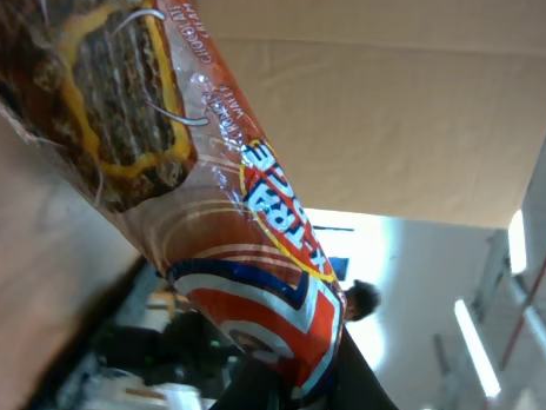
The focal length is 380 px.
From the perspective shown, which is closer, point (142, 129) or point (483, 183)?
point (142, 129)

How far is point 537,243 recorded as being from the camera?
3051 mm

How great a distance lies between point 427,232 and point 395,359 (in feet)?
5.177

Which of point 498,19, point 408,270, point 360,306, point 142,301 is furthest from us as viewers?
point 408,270

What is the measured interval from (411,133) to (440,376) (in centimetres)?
400.8

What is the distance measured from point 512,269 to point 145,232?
3816 mm

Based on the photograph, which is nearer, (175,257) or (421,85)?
(175,257)

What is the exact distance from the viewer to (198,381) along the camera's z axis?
0.481 meters

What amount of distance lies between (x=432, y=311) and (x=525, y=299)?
2.875 feet

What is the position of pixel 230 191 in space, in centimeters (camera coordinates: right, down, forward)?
(-0.7, -0.2, 6.6)

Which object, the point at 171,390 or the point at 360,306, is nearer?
the point at 171,390

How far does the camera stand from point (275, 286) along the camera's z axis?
6.6 centimetres

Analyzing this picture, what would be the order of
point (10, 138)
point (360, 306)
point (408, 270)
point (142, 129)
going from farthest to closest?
point (408, 270) → point (360, 306) → point (10, 138) → point (142, 129)

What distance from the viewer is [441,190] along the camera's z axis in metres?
0.920

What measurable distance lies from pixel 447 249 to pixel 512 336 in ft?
2.996

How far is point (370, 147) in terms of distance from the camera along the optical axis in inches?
35.85

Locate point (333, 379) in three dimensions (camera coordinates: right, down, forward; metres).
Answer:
(0.011, 0.032, 0.069)

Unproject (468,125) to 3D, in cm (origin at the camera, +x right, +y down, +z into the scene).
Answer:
(44.7, -18.1, 84.2)

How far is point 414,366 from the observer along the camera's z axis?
4.038 m

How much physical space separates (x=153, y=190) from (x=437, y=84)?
0.887 m

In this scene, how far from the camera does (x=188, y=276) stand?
0.067m

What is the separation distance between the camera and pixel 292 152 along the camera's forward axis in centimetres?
95.3

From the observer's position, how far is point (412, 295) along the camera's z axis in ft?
12.125
